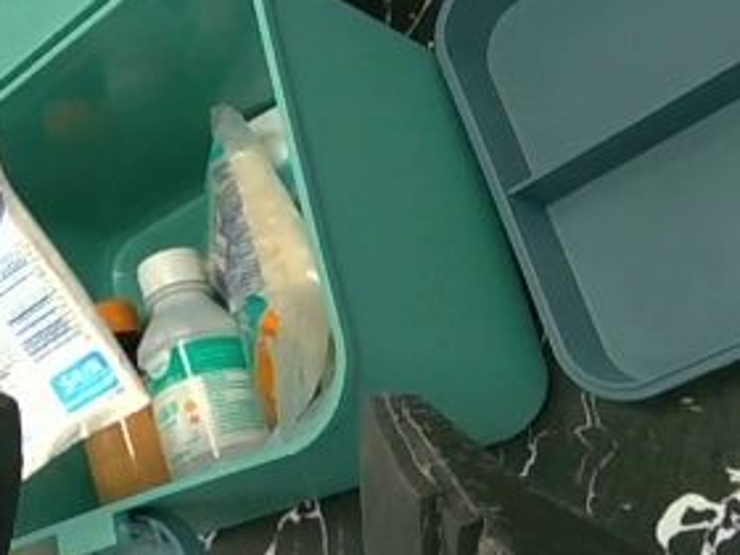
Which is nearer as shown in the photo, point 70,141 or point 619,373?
point 619,373

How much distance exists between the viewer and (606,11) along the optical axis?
0.360 meters

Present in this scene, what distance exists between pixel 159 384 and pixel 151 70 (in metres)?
0.121

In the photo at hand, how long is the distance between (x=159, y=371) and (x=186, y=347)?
0.015 meters

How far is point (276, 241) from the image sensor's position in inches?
13.97

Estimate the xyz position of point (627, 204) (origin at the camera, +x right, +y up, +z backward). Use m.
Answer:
(0.082, 0.023, -0.348)

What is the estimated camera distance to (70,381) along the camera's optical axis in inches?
9.82

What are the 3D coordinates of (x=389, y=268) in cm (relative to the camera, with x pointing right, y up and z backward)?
(0.5, 0.2, -28.7)

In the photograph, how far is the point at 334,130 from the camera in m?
0.291

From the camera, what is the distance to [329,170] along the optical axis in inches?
11.02

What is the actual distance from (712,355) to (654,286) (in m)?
0.043

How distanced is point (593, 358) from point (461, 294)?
0.050 meters

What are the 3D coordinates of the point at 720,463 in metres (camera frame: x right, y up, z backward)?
(0.103, -0.056, -0.323)

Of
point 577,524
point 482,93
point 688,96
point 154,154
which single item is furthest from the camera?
point 154,154

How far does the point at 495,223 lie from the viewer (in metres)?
0.355

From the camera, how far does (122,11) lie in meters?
0.325

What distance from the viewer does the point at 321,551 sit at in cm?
40.5

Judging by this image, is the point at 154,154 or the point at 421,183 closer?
the point at 421,183

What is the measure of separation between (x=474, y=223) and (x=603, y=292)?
0.158 feet

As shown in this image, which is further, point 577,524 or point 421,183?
point 421,183

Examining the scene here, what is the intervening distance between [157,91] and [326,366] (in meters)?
0.124

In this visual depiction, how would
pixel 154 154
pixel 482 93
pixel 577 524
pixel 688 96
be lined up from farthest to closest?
1. pixel 154 154
2. pixel 482 93
3. pixel 688 96
4. pixel 577 524

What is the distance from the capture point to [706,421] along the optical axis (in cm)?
32.7
